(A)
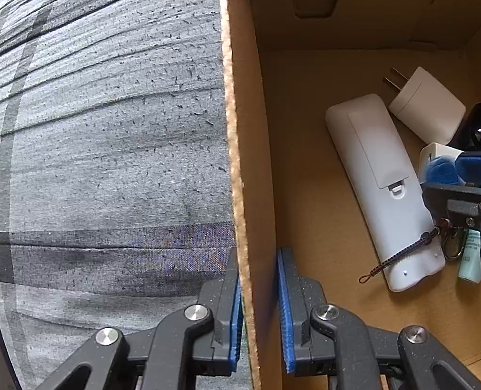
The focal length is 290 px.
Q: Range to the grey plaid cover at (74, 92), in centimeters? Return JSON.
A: {"answer_cm": 23.5}
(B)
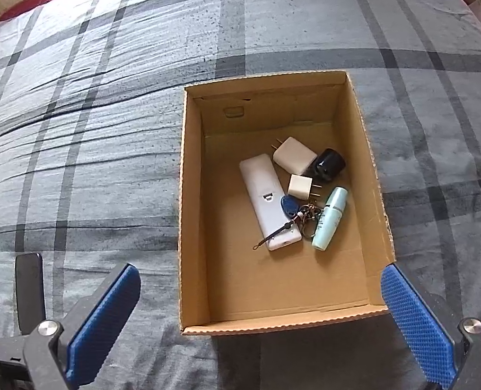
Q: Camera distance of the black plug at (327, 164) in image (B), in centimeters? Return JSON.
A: {"answer_cm": 37.2}
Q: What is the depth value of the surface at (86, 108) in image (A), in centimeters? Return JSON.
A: {"answer_cm": 22.9}
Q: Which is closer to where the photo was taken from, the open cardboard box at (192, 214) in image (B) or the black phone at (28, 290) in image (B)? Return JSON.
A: {"answer": "open cardboard box"}
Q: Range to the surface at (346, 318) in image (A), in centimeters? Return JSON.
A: {"answer_cm": 7.6}
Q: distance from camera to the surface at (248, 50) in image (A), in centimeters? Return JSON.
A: {"answer_cm": 11.9}
